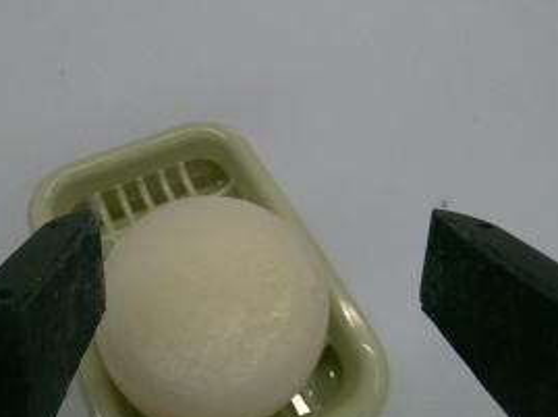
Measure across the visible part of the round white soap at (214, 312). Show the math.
Actual size ~ 6.6 cm
Endpoints: (123, 229), (298, 390)
Apparent size = sqrt((298 - 123)**2 + (390 - 229)**2) = 238 px
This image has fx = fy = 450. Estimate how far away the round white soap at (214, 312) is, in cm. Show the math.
Distance from the camera = focal length * actual size / apparent size = 450 * 6.6 / 238 = 12.5 cm
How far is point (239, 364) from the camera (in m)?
0.111
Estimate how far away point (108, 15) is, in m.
0.261
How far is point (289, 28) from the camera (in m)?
0.259
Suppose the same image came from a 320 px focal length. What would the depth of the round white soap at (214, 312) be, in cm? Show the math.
Distance from the camera = focal length * actual size / apparent size = 320 * 6.6 / 238 = 8.9 cm
